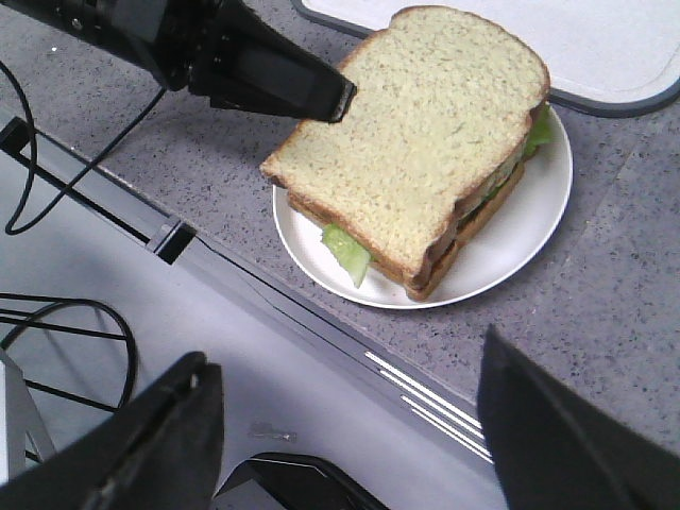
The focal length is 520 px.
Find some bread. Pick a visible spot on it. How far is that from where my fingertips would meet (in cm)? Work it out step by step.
Where the fingertips would meet: at (350, 386), depth ≈ 11.7 cm
Bread: at (430, 135), depth ≈ 27.6 cm
Forward = object depth - fingertip depth = 27.6 - 11.7 = 15.9 cm
Right of the fingertips ≈ 4.6 cm
Down from the fingertips ≈ -8.8 cm
Total distance = √(forward² + right² + down²) = √(15.9² + 4.6² + (-8.8)²) = 18.7 cm
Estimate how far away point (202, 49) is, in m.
0.269
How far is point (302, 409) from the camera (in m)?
1.228
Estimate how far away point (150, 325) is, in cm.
144.5
